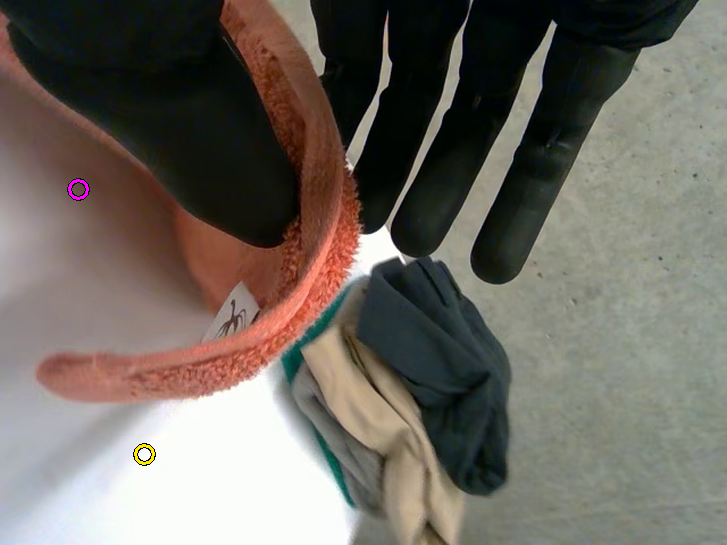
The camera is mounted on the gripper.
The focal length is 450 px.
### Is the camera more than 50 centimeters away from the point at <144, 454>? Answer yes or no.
No.

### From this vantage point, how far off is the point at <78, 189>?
34.1 centimeters.

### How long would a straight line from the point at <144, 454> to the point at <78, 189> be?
20.5 centimeters.

